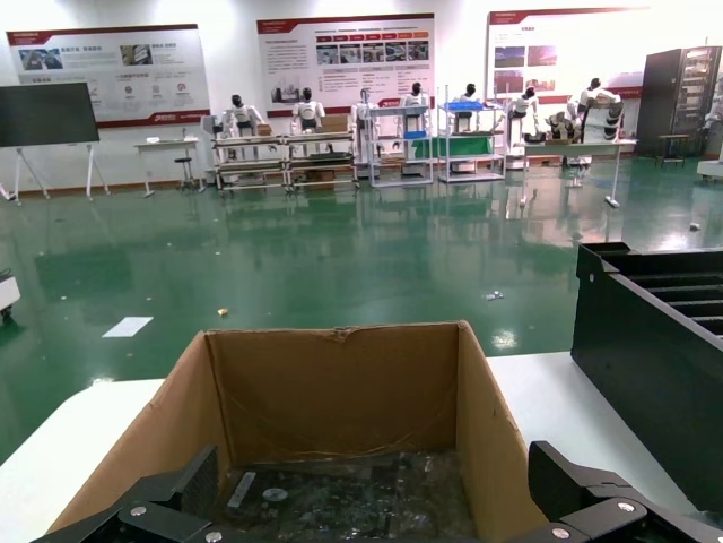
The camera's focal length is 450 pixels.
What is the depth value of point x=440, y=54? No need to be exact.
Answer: 6.2 m
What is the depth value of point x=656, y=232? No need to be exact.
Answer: 3.6 m
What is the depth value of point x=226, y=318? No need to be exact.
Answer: 2.7 m
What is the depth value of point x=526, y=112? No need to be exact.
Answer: 5.8 m
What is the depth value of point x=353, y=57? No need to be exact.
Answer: 6.2 m
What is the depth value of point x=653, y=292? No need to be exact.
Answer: 0.5 m
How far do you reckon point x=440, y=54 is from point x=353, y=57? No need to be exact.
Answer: 1.2 m
